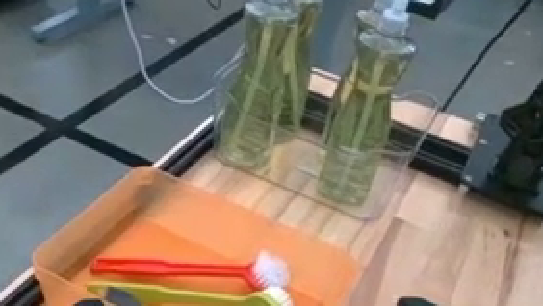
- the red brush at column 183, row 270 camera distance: 0.60 m
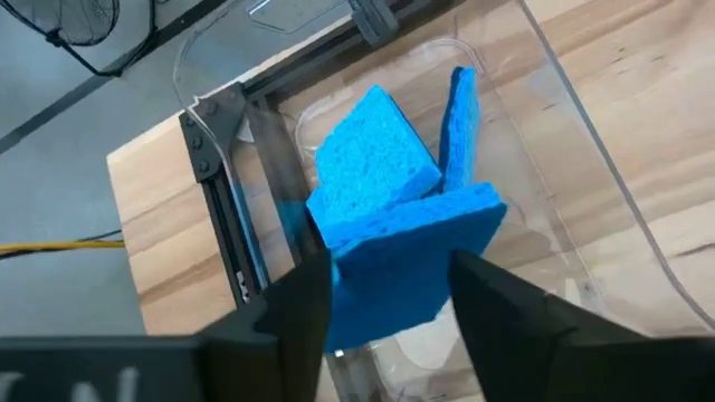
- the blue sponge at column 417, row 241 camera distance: 0.11 m
